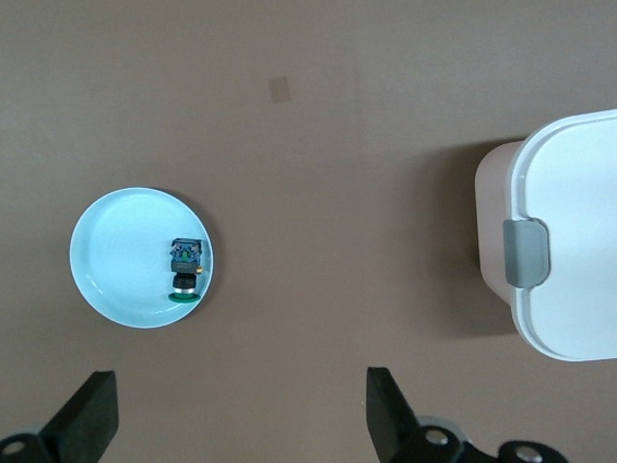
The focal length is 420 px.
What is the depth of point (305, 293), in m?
0.56
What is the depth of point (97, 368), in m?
0.58
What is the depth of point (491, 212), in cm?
45.1
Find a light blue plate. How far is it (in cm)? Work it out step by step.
Position in the image: (122, 236)
Endpoints: (70, 257), (212, 257)
Size in pixels = 212 - 70 = 142 px
Actual size ≈ 18.2 cm
Distance from the camera = focal length * actual size / size in pixels = 420 * 18.2 / 142 = 53.8 cm
